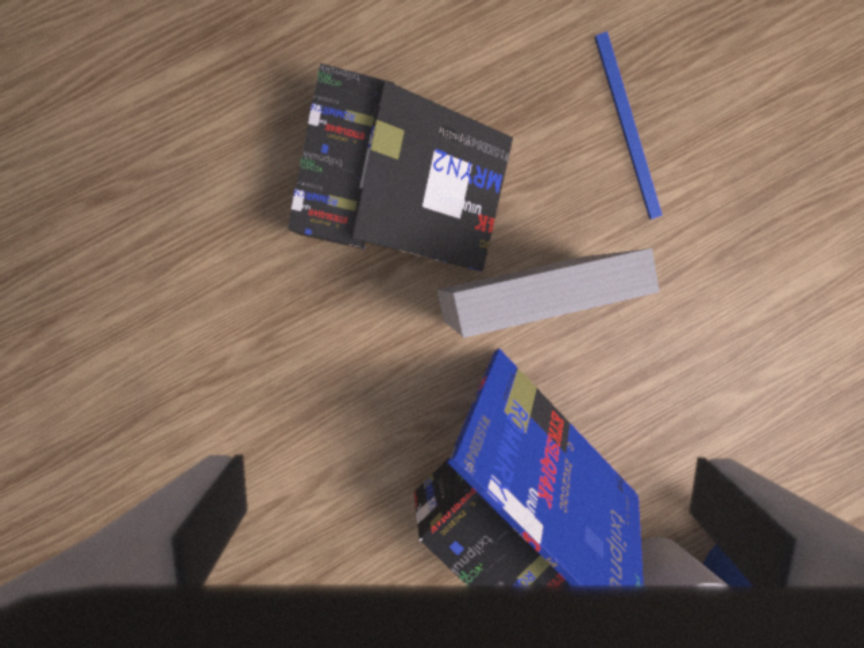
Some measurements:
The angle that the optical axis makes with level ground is 83°.
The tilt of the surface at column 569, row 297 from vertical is 90°.
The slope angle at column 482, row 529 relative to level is 0°.
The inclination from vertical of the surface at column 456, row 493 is 1°.
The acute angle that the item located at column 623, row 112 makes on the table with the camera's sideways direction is 70°.
